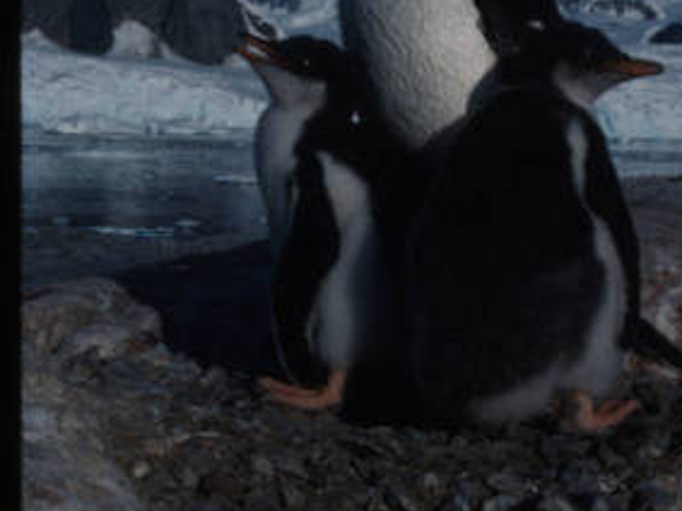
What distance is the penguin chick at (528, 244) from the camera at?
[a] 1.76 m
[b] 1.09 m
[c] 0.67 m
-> [a] 1.76 m
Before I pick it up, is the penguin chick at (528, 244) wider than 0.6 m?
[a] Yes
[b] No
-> [b] No
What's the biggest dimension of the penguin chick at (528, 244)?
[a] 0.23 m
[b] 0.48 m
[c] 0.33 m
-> [b] 0.48 m
